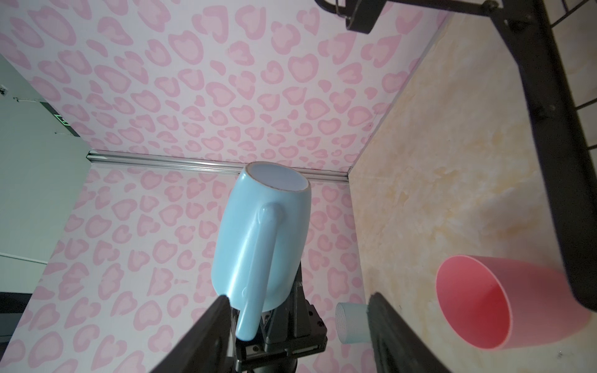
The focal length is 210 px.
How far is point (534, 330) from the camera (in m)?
0.18
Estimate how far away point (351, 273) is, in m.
0.73
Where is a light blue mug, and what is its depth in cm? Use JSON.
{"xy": [262, 236], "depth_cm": 14.3}
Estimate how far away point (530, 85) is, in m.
0.19
